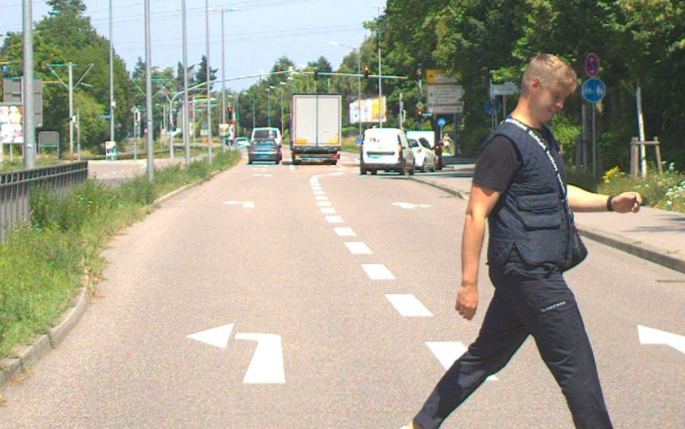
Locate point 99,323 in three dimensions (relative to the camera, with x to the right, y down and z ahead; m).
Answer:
(-1.88, 0.83, 21.02)

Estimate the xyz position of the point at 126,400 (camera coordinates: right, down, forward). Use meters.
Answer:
(-1.21, 1.04, 15.31)

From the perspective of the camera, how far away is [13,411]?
14707 millimetres

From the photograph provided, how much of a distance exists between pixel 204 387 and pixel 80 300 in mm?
5724

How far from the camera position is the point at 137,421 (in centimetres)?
1431

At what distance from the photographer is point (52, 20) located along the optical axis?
137 ft

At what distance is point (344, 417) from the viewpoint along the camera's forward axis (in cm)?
1443

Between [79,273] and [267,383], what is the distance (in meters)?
7.97

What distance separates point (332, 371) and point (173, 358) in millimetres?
1406

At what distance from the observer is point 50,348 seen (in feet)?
57.4

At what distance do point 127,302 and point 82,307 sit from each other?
2817mm

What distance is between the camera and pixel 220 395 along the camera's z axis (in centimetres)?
1560

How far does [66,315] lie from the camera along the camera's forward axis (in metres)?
19.7

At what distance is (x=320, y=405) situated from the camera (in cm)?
1513

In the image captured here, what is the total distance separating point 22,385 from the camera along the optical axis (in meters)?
15.7

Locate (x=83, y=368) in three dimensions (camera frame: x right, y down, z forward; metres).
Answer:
(-1.64, 0.97, 17.29)
